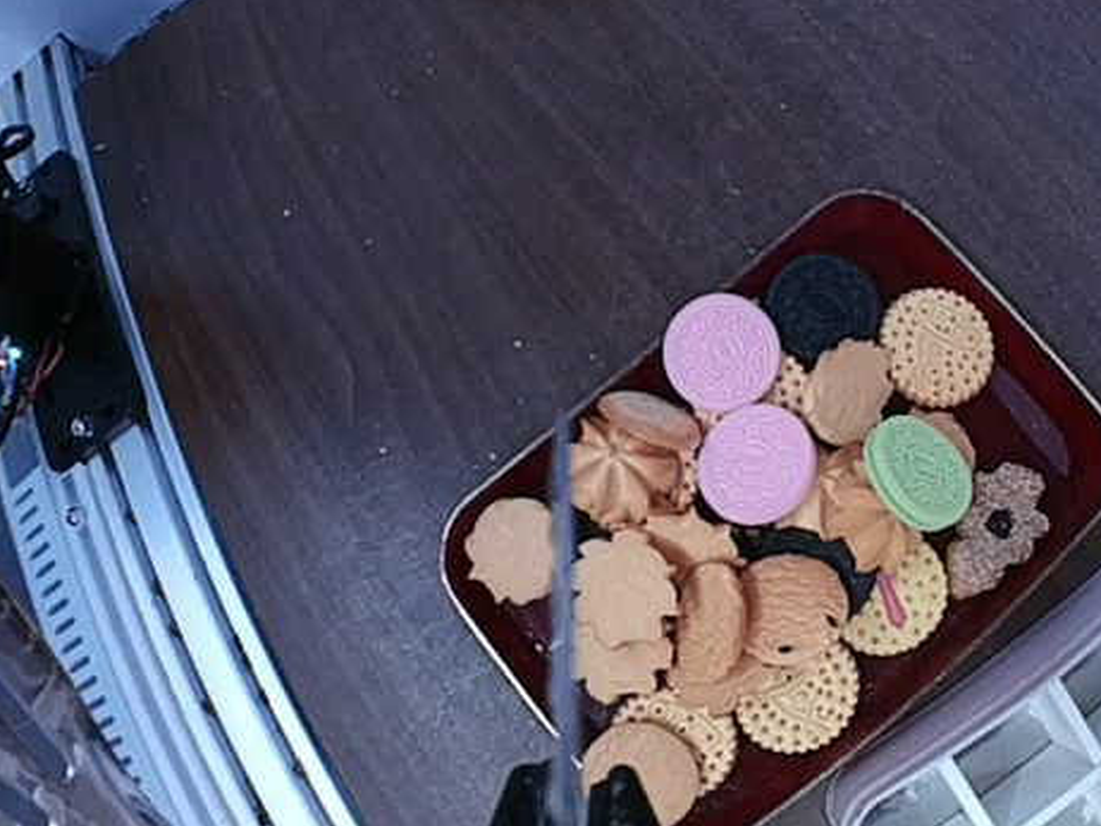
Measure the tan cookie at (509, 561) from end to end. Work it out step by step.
Actual size ≈ 3.9 cm
Endpoints: (509, 500), (509, 600)
Apparent size = 600 - 500 = 100 px
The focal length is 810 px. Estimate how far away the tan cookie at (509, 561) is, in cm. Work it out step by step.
Depth = focal length × actual size / apparent size = 810 × 3.9 / 100 = 31.6 cm
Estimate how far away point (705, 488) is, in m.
0.289
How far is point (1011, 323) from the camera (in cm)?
28.6
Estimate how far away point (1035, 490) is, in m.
0.271
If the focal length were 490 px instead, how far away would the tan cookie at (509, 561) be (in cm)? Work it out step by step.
Depth = focal length × actual size / apparent size = 490 × 3.9 / 100 = 19.1 cm
